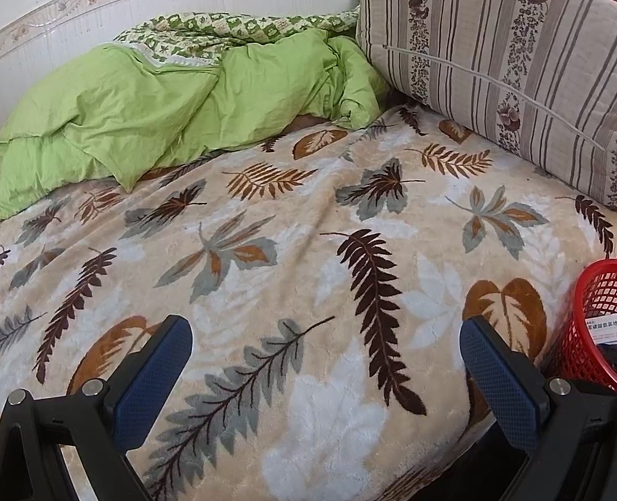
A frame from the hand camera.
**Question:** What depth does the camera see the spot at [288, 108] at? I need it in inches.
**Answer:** That's 27.3 inches.

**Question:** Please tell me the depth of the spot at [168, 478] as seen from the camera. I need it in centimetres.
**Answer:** Roughly 17.7 centimetres.

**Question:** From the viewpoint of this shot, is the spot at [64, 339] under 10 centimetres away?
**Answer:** nope

